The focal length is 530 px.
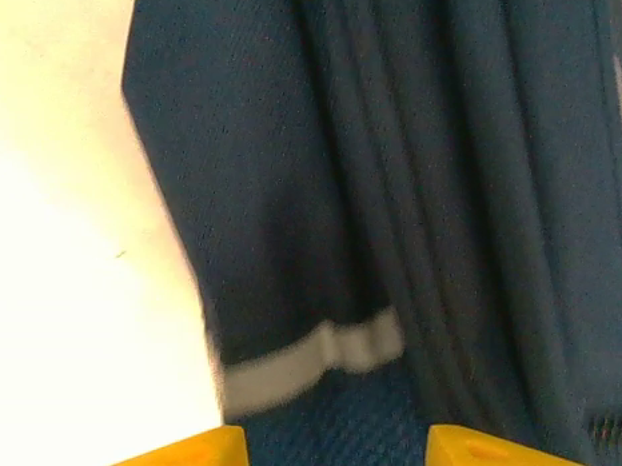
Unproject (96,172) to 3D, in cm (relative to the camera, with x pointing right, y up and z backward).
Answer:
(-6.5, 1.8, -16.1)

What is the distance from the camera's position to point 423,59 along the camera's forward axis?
0.392 feet

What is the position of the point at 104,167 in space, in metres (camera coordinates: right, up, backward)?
(-0.063, 0.020, -0.162)

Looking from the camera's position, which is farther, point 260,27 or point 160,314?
point 160,314

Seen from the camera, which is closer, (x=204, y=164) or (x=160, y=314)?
(x=204, y=164)

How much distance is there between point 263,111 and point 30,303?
0.096 m

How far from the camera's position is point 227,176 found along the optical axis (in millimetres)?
117

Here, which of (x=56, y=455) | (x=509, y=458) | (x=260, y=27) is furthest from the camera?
(x=56, y=455)

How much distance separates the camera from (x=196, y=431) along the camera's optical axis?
165mm

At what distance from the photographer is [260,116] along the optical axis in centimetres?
11.6

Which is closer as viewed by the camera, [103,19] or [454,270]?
[454,270]

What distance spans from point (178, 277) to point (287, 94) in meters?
0.076

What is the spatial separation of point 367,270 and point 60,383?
0.102 m

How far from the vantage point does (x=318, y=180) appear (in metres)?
0.120

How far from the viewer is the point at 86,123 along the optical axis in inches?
6.35

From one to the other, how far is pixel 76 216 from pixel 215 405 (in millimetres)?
72

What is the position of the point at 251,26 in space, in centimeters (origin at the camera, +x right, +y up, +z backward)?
(-1.3, 4.4, -11.5)

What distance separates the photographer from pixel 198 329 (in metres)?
0.166

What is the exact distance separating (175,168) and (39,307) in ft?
0.241

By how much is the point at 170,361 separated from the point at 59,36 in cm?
10.3

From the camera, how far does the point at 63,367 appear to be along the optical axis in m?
0.158

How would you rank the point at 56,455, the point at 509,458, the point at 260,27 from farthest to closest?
1. the point at 56,455
2. the point at 260,27
3. the point at 509,458

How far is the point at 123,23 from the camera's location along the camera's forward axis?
165 millimetres
